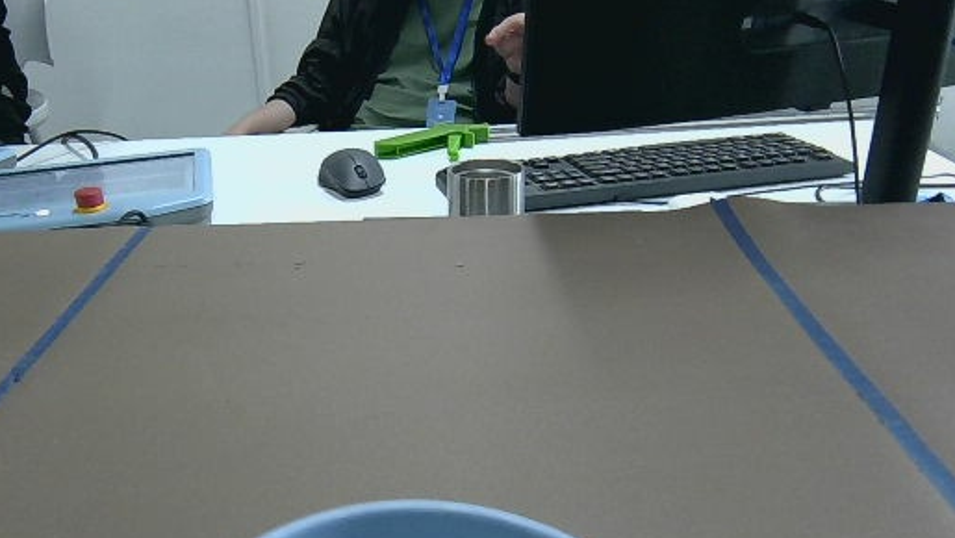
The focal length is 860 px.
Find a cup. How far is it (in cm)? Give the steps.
Pixel: (483, 184)
Opposite edges: (447, 187), (522, 187)
Size in the image = 522 - 447 = 75 px
True size: about 5.4 cm
Distance = focal length * true size / size in the image = 860 * 5.4 / 75 = 61.9 cm
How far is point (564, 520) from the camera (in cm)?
30.9
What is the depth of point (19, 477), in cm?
35.4
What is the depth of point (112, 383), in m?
0.422
